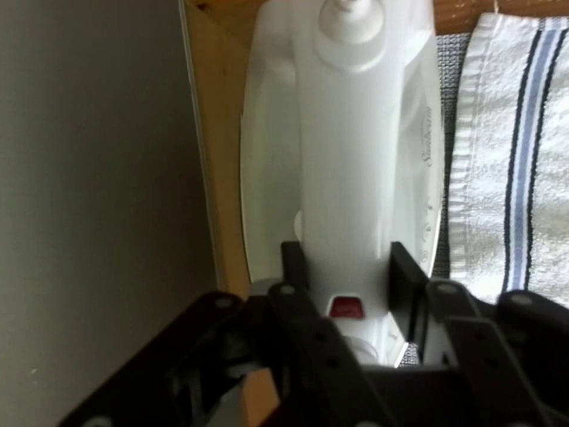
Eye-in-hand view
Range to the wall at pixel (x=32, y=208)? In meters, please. 0.473 m
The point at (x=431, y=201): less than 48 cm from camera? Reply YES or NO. YES
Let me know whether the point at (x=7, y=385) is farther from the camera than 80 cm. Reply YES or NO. NO
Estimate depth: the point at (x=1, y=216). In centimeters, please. 43.7 cm
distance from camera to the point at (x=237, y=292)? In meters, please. 0.366 m
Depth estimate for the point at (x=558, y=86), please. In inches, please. 11.0 in
